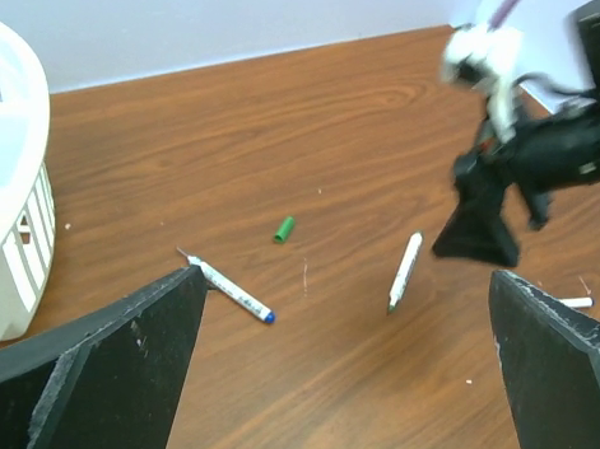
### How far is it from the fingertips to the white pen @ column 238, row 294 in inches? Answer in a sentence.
I estimate 14.0 inches.

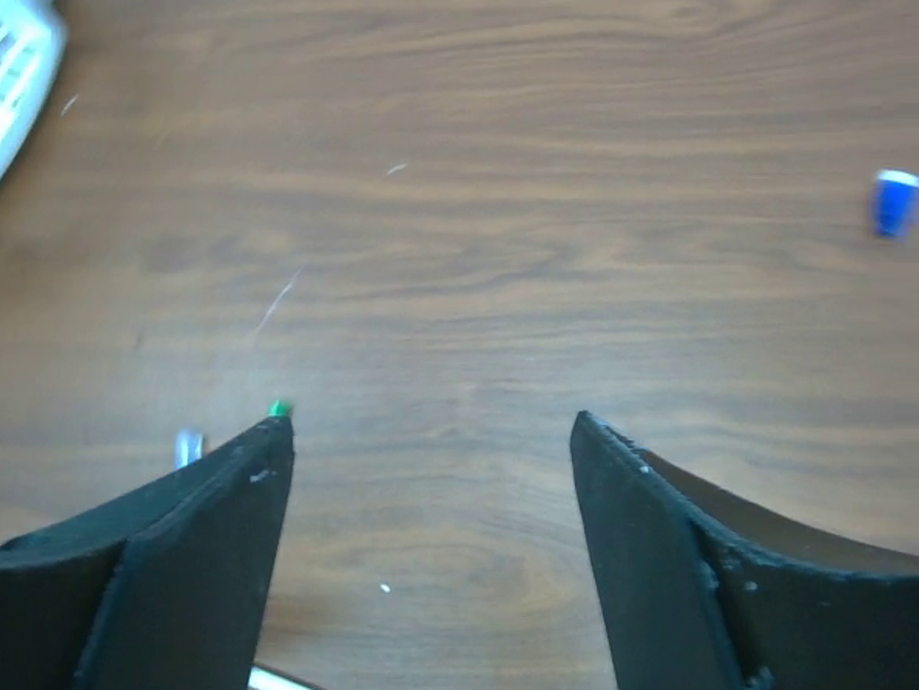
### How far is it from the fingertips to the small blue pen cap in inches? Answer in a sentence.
I estimate 14.6 inches.

